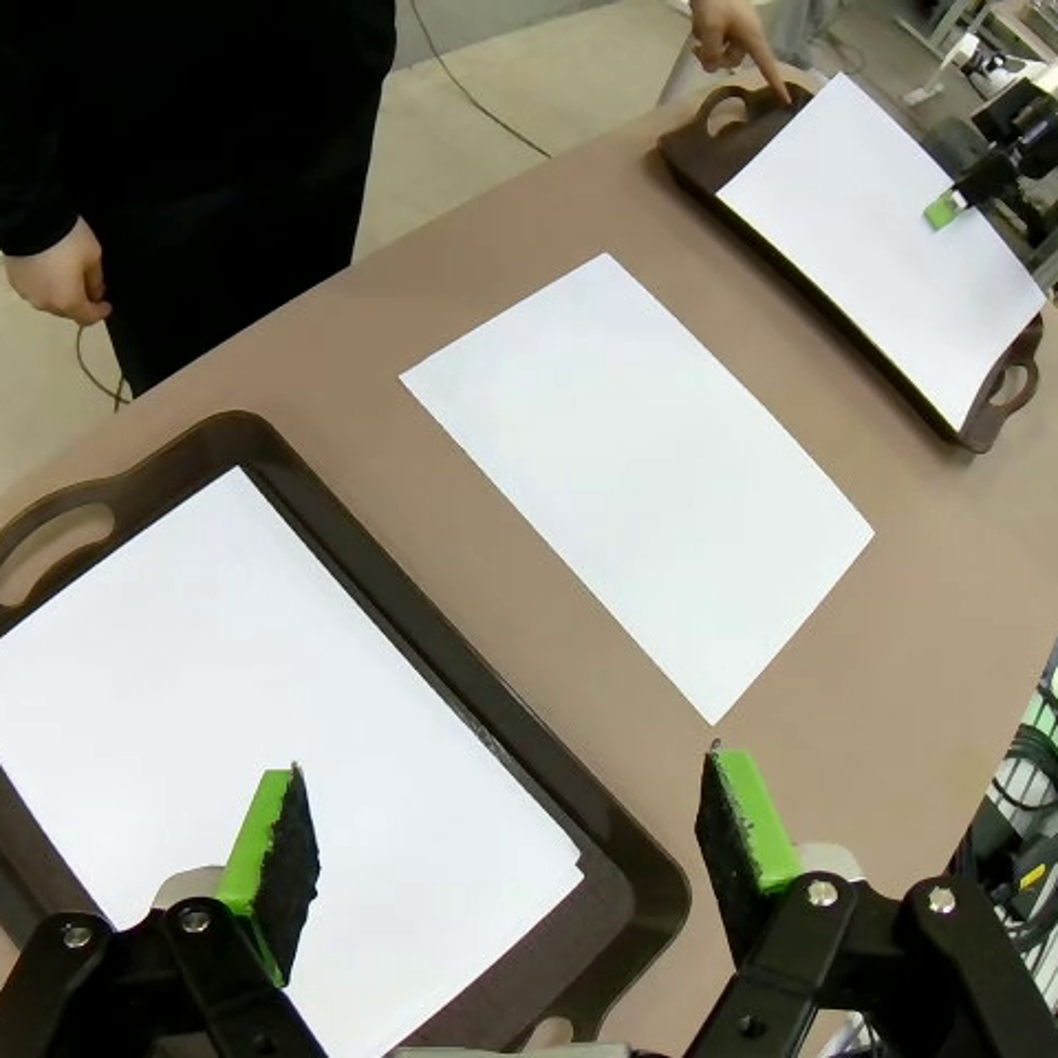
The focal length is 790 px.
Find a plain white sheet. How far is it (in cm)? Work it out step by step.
Location: (693, 516)
Edge pixels: (508, 311), (794, 629)
Size in pixels = √((794 - 508)² + (629 - 311)²) = 428 px
Real size ≈ 29.4 cm
Depth = focal length × real size / size in pixels = 790 × 29.4 / 428 = 54.3 cm
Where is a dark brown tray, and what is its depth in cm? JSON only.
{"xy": [708, 155], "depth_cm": 64.9}
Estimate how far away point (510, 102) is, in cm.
189.0
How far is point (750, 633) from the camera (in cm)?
49.3
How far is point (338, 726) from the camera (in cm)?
41.6
